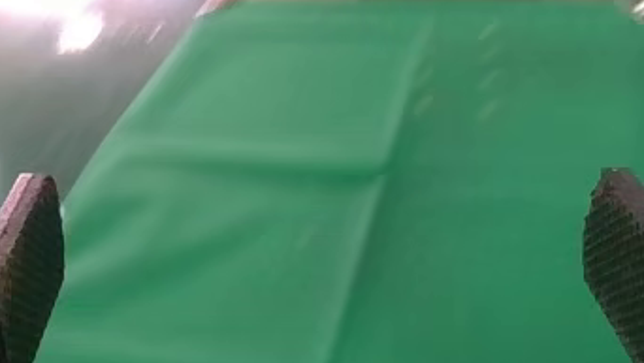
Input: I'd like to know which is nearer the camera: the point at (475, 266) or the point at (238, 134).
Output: The point at (475, 266).
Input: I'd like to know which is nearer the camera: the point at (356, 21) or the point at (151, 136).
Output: The point at (151, 136).
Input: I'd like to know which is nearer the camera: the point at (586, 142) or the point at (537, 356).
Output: The point at (537, 356).
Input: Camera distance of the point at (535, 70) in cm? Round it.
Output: 93cm.
